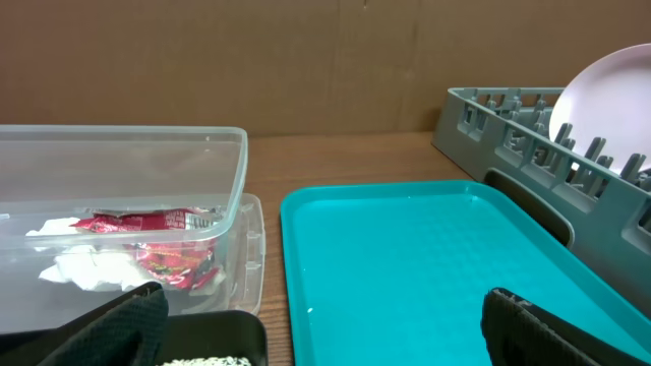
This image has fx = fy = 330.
Question: Give me the depth of point (628, 52). (in centimetres)
Answer: 45.4 cm.

Question: How far from point (539, 260) is point (254, 237) in centimetres?
Answer: 31.2 cm.

Question: I need to know which is nearer the camera, point (95, 117) or point (563, 28).
Answer: Point (95, 117).

Question: How far is point (539, 260) from me, looking through this camera in centimetres?
Answer: 35.8 cm.

Question: From where this photo was taken, how far away is point (254, 237) in centimetres?
Answer: 35.9 cm.

Question: what is distance between point (563, 28) and point (628, 52)
(in centimetres)
Answer: 21.7 cm.

Question: Is it more than 65 cm from the camera to point (153, 150)? (yes/no)
Answer: No.

